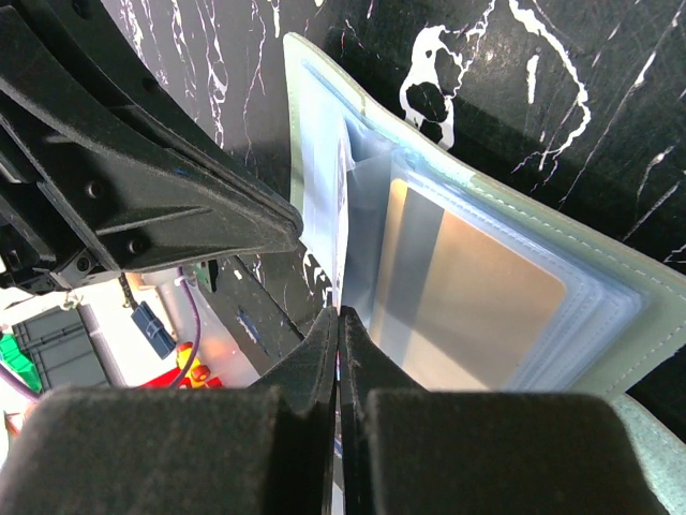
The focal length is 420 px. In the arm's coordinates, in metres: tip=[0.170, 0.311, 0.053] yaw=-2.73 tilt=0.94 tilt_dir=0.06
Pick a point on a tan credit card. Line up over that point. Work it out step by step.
Tan credit card: pixel (463, 303)
Going straight down, the gripper lands at: (404, 284)
Error right in the picture ≈ 0.027 m
Error up in the picture ≈ 0.008 m, after correcting for the viewing angle (in raw pixels, the point is below the landing spot)
Picture right, in the arm's axes = (cos(yaw), sin(yaw)) = (cos(-2.73), sin(-2.73)) = (-0.916, -0.400)
Picture up, in the arm's axes = (-sin(yaw), cos(yaw)) = (0.400, -0.916)
Move = error right × picture right + error up × picture up = 0.027 × (-0.916, -0.400) + 0.008 × (0.400, -0.916) = (-0.022, -0.018) m
New position = tip + move = (0.170, 0.311) + (-0.022, -0.018) = (0.148, 0.293) m
Distance to move = √((-0.022)² + (-0.018)²) = 0.028 m
Lined up before moving (within 0.02 m)? 0.028 ≥ 0.02, so no
